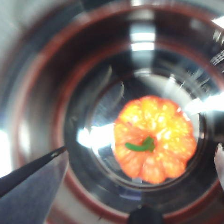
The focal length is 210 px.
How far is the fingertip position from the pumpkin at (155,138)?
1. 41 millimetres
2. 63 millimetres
1. 41 millimetres
